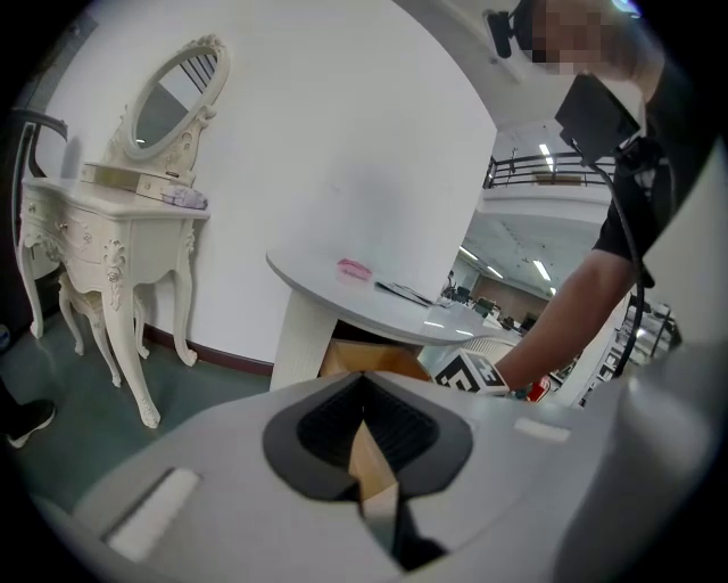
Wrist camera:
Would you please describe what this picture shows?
A fisheye view over a gripper shows an indoor space with an ornate white dressing table and mirror on the left, a curved table against a white wall, and a person in a dark top on the right with their face blurred out.
I want to know how far the drawer at (x=370, y=360) is from the camera.
39.7 cm
between pixel (x=313, y=273) and pixel (x=278, y=228) which is further from camera
pixel (x=278, y=228)
Which is closest to the camera between pixel (x=407, y=229) and pixel (x=469, y=236)?
pixel (x=407, y=229)
I want to know how far pixel (x=273, y=330) is from the camera.
79.4 cm
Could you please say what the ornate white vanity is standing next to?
The ornate white vanity is standing next to a white wall.
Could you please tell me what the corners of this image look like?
Dark, with a rounded fisheye border.
